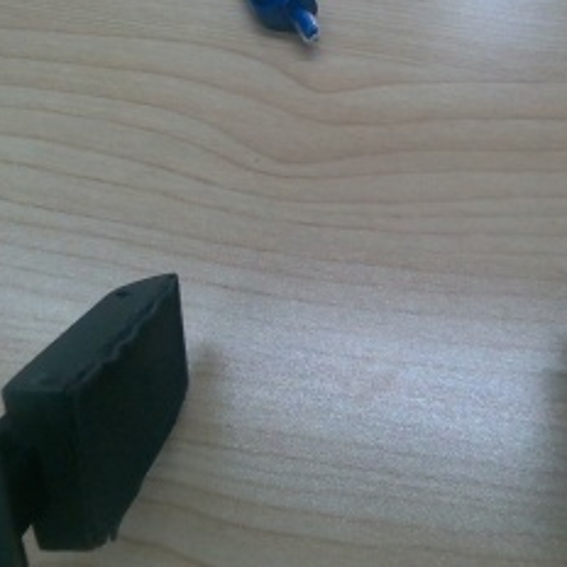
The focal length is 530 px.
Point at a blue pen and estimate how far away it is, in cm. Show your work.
Position in the image: (274, 13)
Endpoints: (255, 12), (316, 12)
Span in pixels = 316 − 255 = 61 px
Actual span ≈ 1.7 cm
Distance from the camera = focal length × actual span ÷ span in pixels = 530 × 1.7 ÷ 61 = 14.8 cm
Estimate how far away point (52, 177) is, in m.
0.128
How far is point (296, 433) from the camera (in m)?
0.100
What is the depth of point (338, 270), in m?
0.117
